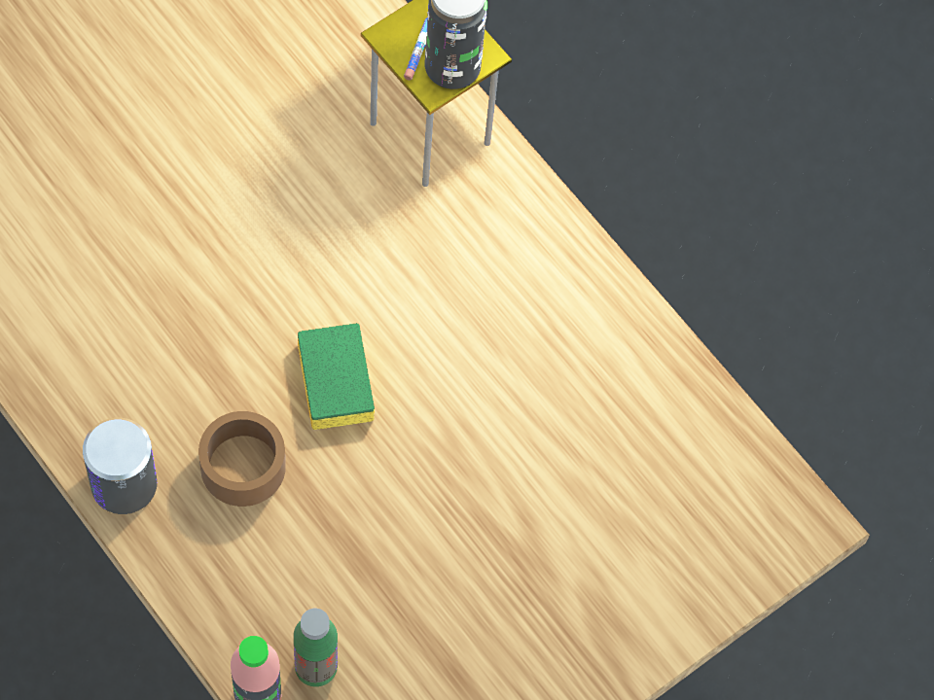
The surface at (758, 364) and the bottle seen at (315, 648): which of them is farther from the lens? Use a full sentence.
Given the surface at (758, 364) and the bottle seen at (315, 648), the farther one from the lens is the surface at (758, 364).

Give the depth of the can seen at (120, 466) relative to the camera. (Unit: meters) Use a full sentence.
From the viewpoint of this photo, the can seen at (120, 466) is 2.72 m away.

How much distance separates the camera from the surface at (397, 413) (meters)? Use a full sentence.
Relative to the camera, the surface at (397, 413) sits at a depth of 2.88 m.

what is distance of the surface at (122, 459) to the camera
(Unit: meters) Use a full sentence.
The camera is separated from the surface at (122, 459) by 2.72 m.

What's the distance between the can seen at (120, 466) and the surface at (853, 570) (meters)? Use a full sentence.
From the can seen at (120, 466) to the surface at (853, 570) it is 1.38 m.

Looking at this photo, what's the depth of the pencil seen at (416, 52) (meters)? Use a full sentence.
The camera depth at the pencil seen at (416, 52) is 2.84 m.

